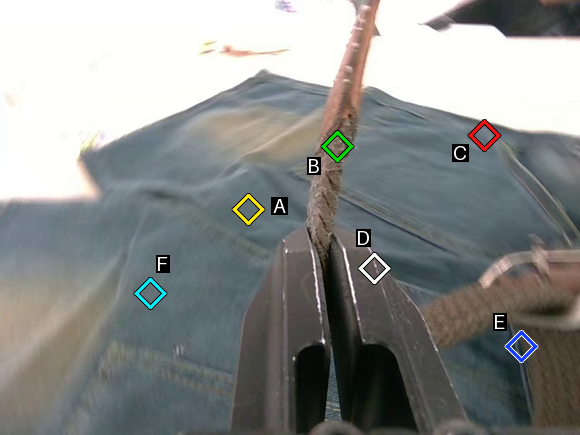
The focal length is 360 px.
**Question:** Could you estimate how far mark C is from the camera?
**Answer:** 31.4 centimetres

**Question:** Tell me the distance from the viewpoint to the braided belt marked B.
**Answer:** 8.9 centimetres

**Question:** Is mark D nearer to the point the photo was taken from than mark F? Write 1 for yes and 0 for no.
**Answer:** 1

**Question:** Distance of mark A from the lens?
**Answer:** 26.3 centimetres

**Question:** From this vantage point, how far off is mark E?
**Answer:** 16.2 centimetres

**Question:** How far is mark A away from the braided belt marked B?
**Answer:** 17.9 centimetres

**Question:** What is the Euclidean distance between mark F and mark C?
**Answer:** 29.9 centimetres

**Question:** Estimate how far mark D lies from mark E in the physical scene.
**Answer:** 13.5 centimetres

